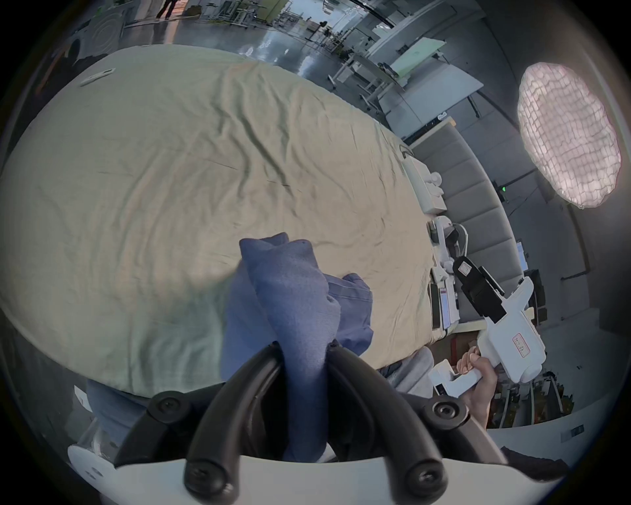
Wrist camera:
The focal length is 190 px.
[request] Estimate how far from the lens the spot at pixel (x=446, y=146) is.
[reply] 81.2 cm
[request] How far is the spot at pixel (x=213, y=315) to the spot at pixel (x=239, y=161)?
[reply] 27.6 cm
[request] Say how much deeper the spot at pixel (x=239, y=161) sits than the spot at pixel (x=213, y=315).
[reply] 9.4 cm
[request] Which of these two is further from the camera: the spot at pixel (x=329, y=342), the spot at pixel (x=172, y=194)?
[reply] the spot at pixel (x=172, y=194)
